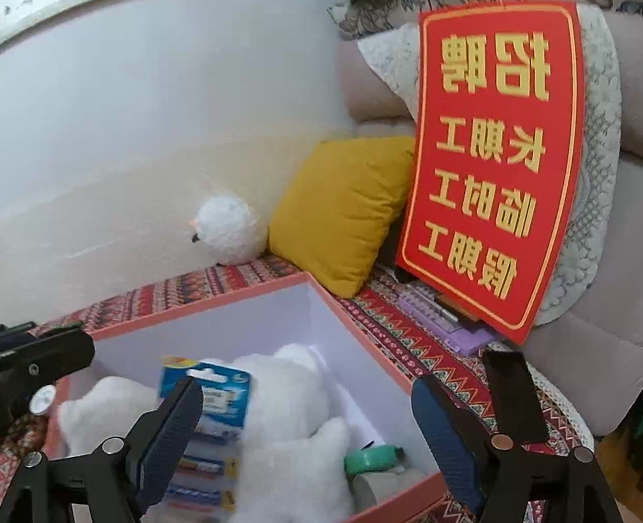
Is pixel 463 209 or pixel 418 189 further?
pixel 418 189

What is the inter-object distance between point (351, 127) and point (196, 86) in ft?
1.602

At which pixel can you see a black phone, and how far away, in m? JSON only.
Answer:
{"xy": [515, 395], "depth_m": 0.380}

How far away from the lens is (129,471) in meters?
0.054

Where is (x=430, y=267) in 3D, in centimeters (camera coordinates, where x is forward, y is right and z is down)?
(59.8, 21.4, 0.8)

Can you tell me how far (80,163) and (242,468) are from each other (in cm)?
83.2

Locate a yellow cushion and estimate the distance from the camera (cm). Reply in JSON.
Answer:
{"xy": [339, 210], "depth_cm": 71.2}

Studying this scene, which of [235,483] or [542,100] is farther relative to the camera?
[542,100]

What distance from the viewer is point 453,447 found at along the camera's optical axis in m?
0.071

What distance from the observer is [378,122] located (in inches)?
33.41

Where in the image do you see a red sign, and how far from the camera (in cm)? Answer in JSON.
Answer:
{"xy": [494, 164], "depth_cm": 44.6}

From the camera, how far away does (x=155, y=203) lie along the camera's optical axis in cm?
76.0

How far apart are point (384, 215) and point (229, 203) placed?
0.414 meters

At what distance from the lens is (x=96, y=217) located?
688 millimetres

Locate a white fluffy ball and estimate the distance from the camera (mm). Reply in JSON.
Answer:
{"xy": [227, 229], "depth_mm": 794}

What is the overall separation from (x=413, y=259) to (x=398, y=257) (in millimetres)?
49

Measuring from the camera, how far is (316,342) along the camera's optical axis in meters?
0.458

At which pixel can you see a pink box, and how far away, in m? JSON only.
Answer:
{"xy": [385, 374], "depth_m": 0.298}

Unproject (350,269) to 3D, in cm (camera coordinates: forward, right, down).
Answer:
(67.5, 6.3, 1.6)

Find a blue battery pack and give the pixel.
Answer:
(212,405)

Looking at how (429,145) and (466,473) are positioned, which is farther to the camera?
(429,145)

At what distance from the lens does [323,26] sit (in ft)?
2.582

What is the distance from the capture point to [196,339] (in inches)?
15.95
